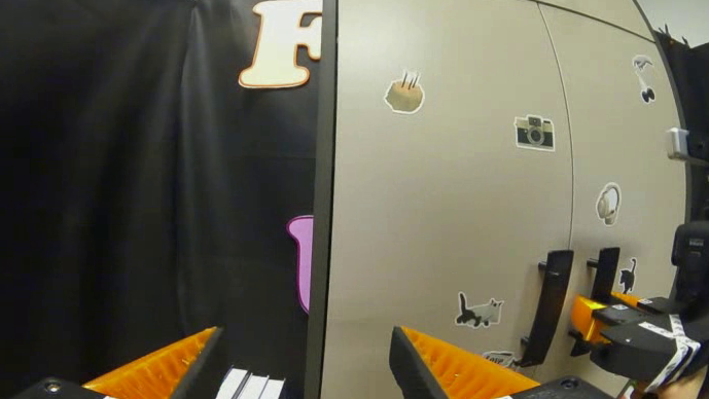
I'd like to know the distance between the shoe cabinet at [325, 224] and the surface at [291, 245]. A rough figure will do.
Best guess: 0.47 m.
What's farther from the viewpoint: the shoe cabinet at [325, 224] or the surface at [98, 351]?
It would be the surface at [98, 351].
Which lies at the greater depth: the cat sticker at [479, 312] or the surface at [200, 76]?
the surface at [200, 76]
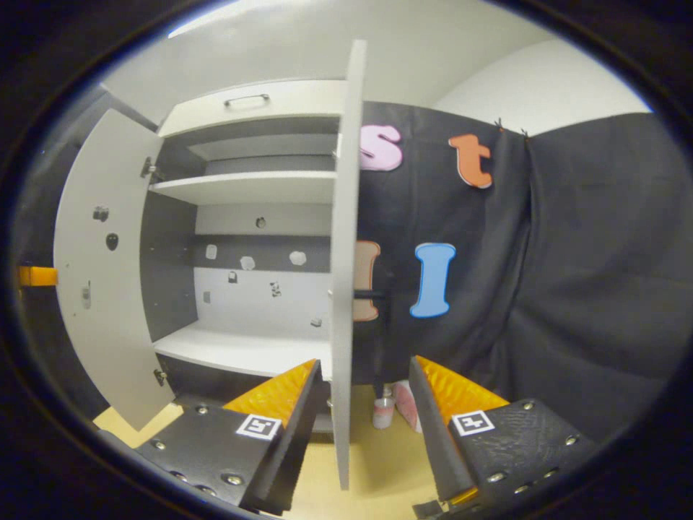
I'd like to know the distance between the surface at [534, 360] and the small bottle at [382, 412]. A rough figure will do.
Best guess: 0.69 m.
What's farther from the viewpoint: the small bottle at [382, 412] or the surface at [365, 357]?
It would be the surface at [365, 357].
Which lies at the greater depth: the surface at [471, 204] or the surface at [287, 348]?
the surface at [471, 204]
